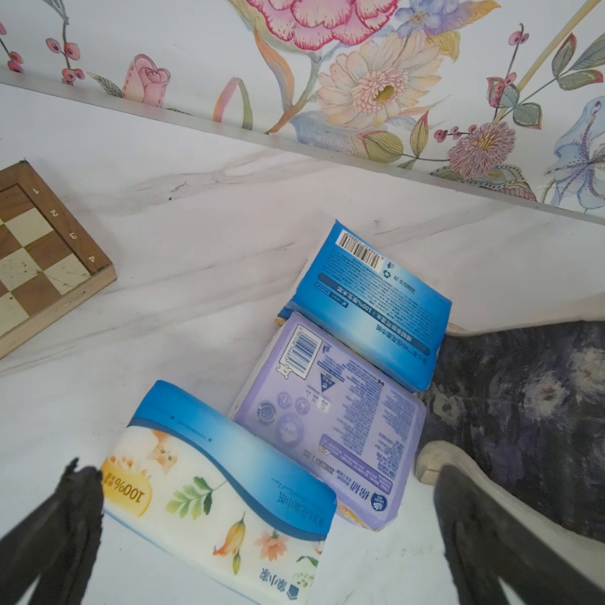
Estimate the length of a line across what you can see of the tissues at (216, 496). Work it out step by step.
Real size ≈ 12.8 cm
Edge pixels: (120, 436), (319, 561)
Apparent size = √((319 − 120)² + (561 − 436)²) = 235 px
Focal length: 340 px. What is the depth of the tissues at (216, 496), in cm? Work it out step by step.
Distance from the camera = focal length × real size / apparent size = 340 × 12.8 / 235 = 18.5 cm
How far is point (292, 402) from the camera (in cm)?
25.0
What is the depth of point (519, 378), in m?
0.27
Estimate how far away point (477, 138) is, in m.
0.46
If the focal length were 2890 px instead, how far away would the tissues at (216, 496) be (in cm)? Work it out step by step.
Distance from the camera = focal length × real size / apparent size = 2890 × 12.8 / 235 = 157.4 cm
